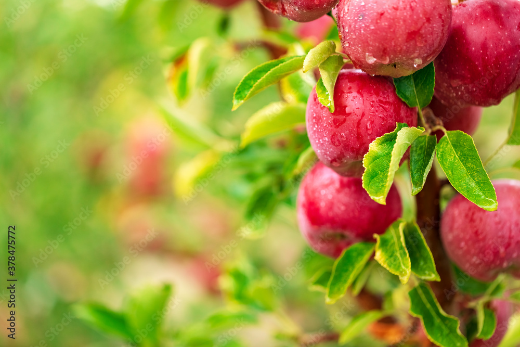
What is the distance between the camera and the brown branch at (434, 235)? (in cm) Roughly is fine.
The depth is 59 cm.
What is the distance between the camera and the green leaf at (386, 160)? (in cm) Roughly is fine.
The depth is 46 cm.
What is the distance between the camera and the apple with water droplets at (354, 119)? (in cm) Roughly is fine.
The depth is 48 cm.
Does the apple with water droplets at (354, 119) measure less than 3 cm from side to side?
No.
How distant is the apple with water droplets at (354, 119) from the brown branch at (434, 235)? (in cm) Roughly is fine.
My estimate is 16 cm.
